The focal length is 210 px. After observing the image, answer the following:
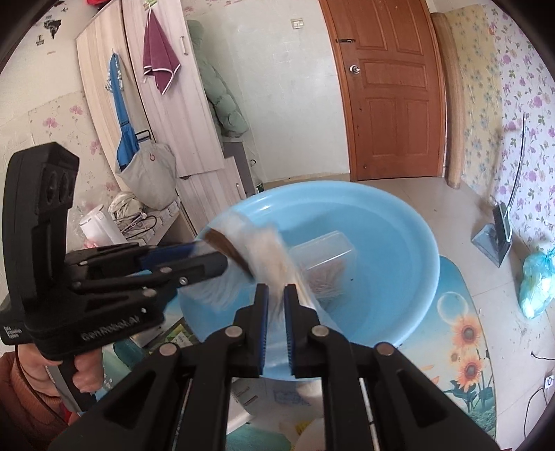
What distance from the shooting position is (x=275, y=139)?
1492mm

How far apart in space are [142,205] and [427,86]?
6.767 feet

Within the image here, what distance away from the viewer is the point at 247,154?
1.512 meters

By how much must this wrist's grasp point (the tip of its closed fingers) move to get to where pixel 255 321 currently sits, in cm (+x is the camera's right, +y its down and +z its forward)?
(-1.0, 0.1, -4.3)

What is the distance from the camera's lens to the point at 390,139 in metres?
1.346

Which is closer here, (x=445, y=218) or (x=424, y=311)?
(x=424, y=311)

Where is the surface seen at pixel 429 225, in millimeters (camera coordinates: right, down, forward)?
(948, -54, 1050)

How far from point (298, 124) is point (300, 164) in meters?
0.319

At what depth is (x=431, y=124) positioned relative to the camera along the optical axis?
117.7cm

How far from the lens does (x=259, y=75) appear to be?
1182 mm

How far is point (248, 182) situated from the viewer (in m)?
1.356

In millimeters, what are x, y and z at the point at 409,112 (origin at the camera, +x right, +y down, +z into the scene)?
(1018, -914, 1173)

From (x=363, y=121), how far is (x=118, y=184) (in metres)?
1.703

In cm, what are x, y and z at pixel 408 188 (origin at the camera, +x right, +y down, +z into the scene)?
(103.6, -35.2, 138.6)

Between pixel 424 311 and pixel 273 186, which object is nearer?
pixel 424 311

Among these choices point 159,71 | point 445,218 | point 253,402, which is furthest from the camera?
point 445,218

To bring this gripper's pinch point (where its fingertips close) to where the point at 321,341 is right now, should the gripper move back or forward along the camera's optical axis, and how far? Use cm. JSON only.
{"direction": "back", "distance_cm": 5.7}

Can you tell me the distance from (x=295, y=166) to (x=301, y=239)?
1424 millimetres

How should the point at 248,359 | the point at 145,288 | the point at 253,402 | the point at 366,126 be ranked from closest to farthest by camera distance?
the point at 248,359, the point at 145,288, the point at 253,402, the point at 366,126

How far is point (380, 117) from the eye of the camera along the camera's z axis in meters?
1.254

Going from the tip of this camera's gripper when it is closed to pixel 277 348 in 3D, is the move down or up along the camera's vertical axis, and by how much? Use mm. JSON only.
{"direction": "down", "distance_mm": 33}

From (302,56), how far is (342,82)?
0.327m

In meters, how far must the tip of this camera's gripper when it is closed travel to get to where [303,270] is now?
0.048

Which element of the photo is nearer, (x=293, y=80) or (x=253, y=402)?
(x=253, y=402)

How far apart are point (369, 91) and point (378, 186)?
735mm

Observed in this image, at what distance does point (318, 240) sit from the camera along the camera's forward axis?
7.65 inches

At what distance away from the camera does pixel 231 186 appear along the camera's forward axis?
1097 mm
